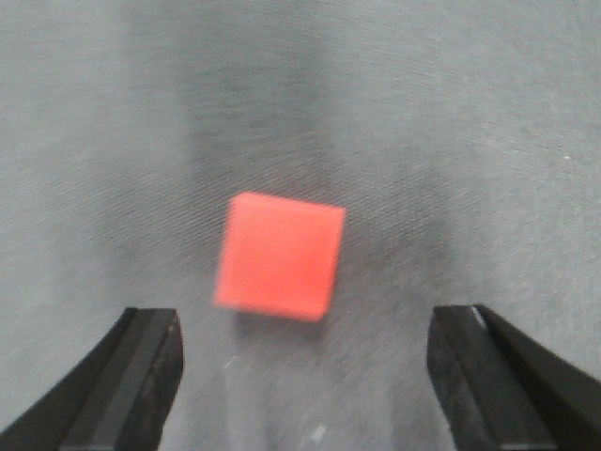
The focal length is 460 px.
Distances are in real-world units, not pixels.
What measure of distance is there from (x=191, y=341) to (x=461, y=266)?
0.11 m

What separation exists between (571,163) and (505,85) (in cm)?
3.8

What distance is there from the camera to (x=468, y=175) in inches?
6.95

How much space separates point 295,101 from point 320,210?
0.05 metres

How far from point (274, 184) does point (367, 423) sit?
0.10 m

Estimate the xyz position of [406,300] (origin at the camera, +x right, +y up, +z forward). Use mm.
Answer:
(40, -34, 176)

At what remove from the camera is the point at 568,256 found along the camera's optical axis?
0.579 ft

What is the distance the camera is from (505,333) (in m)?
0.10

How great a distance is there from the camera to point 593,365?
176 millimetres

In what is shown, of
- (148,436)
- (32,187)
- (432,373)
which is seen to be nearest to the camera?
(148,436)

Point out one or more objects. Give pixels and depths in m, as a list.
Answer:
- magnetic block (280,256): 0.145 m

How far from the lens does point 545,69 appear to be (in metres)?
0.18

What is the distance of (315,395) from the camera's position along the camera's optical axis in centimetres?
17.6

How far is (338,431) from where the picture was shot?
0.577 feet

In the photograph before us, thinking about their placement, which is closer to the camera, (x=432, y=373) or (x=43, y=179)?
(x=432, y=373)

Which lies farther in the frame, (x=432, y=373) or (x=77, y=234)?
(x=77, y=234)

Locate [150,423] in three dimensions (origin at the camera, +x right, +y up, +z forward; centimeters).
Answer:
(-2.9, -4.2, 9.1)

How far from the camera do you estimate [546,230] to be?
0.18 meters
